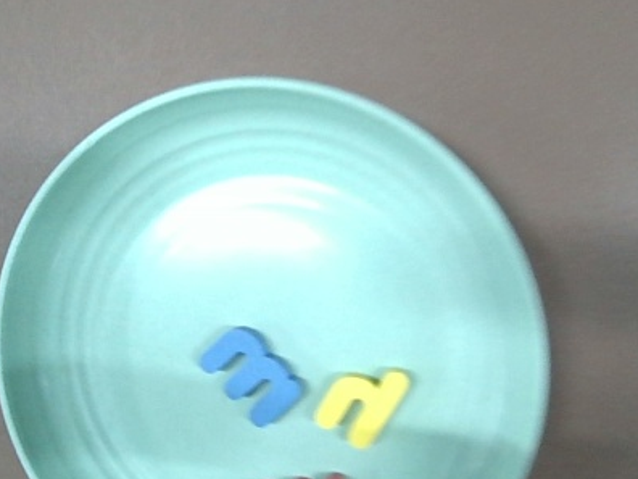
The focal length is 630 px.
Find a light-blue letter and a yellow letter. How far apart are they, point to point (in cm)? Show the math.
Light-blue letter: pixel (252, 373), depth: about 23.7 cm
Yellow letter: pixel (366, 400), depth: about 23.6 cm
Gap in the image plane: about 4.4 cm
Depth gap = 23.7 - 23.6 = 0.1 cm
Total distance = sqrt(gap in the image plane^2 + depth gap^2) = sqrt(4.4^2 + 0.1^2) = 4.4 cm
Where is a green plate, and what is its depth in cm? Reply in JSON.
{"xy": [120, 242], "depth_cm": 23.9}
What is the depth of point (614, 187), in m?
0.223
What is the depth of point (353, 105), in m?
0.203
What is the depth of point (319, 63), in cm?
22.8
